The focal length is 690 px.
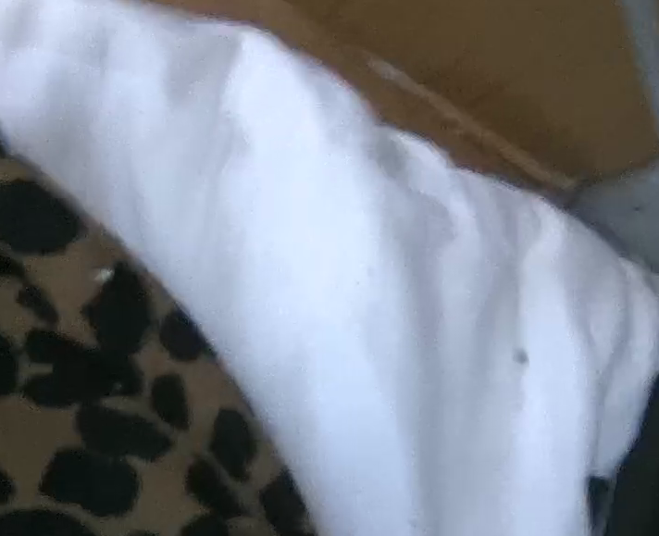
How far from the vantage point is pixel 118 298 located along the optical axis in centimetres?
13.0

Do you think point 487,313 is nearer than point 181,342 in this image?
No

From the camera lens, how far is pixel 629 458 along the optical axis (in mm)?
179

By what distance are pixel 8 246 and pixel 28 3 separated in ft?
0.268

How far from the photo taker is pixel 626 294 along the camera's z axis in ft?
0.643

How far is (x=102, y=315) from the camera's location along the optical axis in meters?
0.128

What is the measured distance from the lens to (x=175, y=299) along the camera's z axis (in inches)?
5.51

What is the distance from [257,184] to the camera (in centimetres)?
15.5

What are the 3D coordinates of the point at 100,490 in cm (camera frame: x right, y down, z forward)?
(-4.1, 3.8, 11.2)

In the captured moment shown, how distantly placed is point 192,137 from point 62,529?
0.299 ft

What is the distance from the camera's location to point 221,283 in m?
0.148

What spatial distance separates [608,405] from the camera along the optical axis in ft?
0.597

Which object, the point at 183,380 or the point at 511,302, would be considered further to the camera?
the point at 511,302

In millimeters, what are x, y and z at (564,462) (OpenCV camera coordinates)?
(62, 49, 167)

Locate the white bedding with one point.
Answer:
(401,303)

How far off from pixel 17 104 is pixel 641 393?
188mm

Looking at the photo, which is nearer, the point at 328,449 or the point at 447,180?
the point at 328,449

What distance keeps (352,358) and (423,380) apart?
19 millimetres
